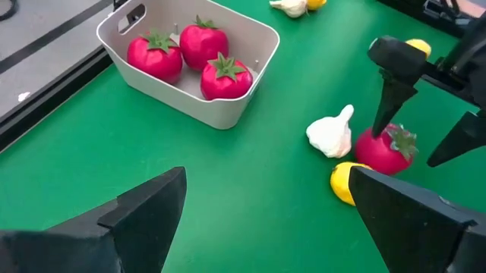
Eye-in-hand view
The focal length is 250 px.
(1) Compute the offset of the garlic bulb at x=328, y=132 from the fingertips (where they meet when closed) in the camera frame, x right, y down, z forward, in cm.
Solution: (9.8, -2.8, 21.0)
(2) Give the lemon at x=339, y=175's coordinates in the camera frame, in cm, with axes x right, y down, z forward.
Solution: (11.5, 4.4, 29.9)
